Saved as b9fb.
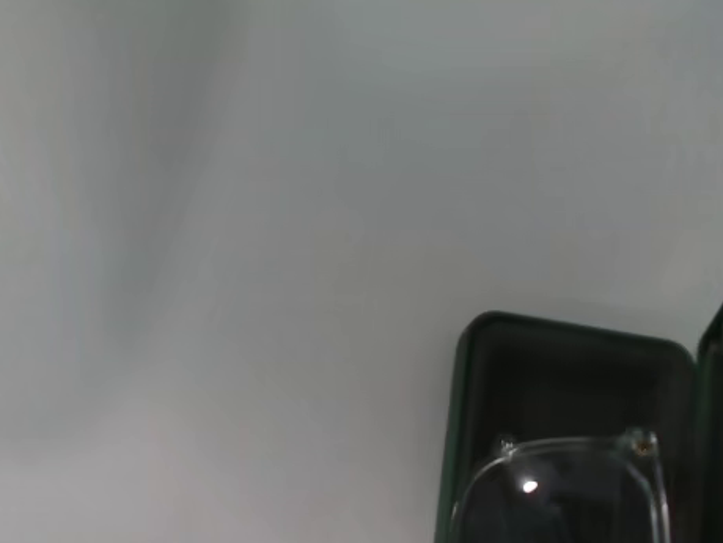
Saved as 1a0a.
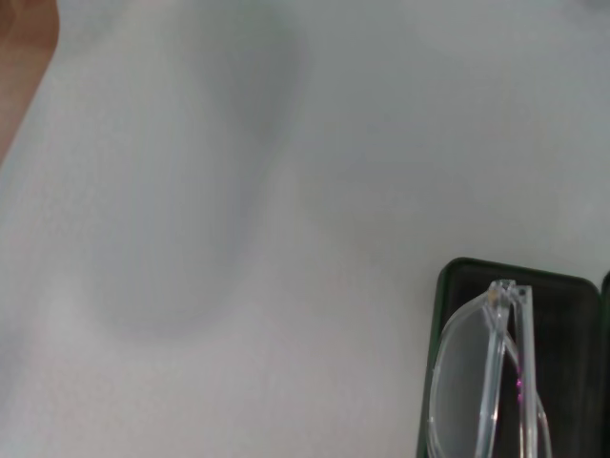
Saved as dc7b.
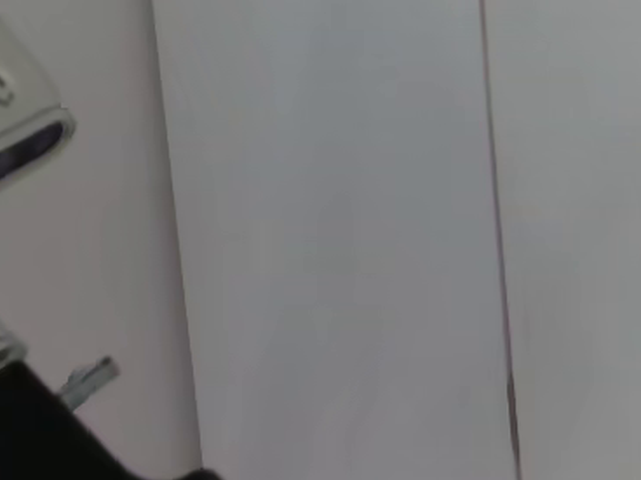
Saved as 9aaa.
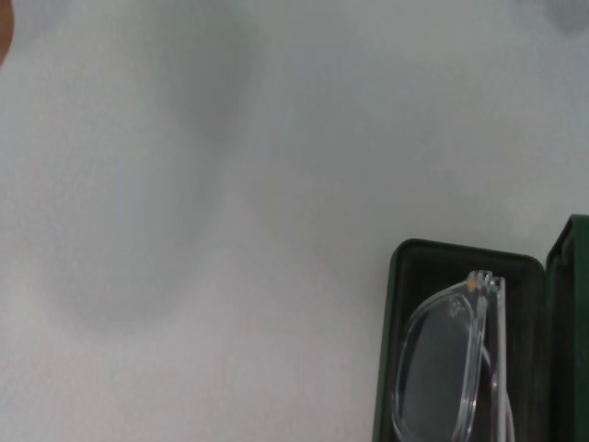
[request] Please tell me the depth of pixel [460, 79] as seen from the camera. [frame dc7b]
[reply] about 25.0 inches
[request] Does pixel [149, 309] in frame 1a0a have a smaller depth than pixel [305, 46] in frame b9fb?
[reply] yes
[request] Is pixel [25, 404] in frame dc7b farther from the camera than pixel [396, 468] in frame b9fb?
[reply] yes
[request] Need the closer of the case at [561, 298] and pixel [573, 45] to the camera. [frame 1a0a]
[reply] the case at [561, 298]
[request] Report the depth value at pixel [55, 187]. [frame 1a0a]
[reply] about 10.7 inches
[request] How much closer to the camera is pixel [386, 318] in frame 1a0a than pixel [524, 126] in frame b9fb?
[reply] 1.6 inches
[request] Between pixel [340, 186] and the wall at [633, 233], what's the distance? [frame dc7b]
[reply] about 9.5 inches
